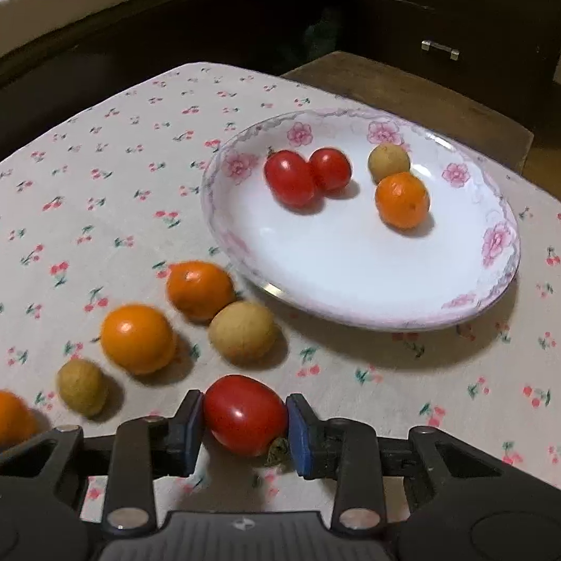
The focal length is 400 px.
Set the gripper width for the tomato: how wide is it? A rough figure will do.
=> 3 centimeters.
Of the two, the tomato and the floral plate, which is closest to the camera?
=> The tomato.
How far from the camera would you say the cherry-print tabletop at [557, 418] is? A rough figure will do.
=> 16 centimeters.
